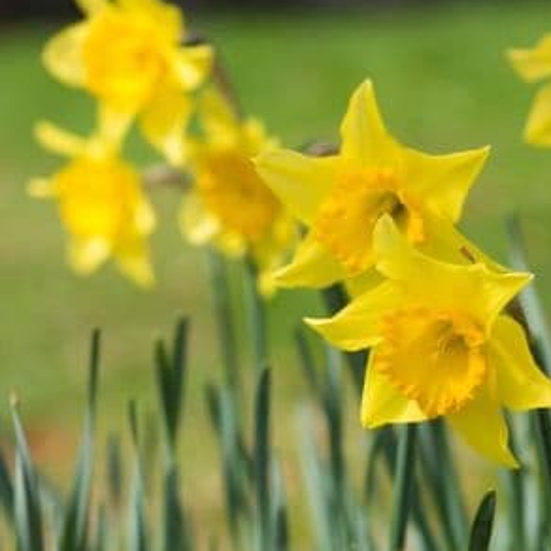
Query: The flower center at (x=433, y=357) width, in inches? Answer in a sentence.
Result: The physical width of the flower center at (x=433, y=357) comes out to 1.5 inches.
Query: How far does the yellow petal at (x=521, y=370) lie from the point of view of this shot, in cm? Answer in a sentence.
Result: The yellow petal at (x=521, y=370) has a depth from the camera of 97.0 centimeters.
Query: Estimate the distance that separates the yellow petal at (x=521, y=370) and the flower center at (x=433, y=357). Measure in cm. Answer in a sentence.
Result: distance from the yellow petal at (x=521, y=370) to the flower center at (x=433, y=357) is roughly 2.9 centimeters
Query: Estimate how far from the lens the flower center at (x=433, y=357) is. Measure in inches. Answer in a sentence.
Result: From the viewpoint of this photo, the flower center at (x=433, y=357) is 38.2 inches away.
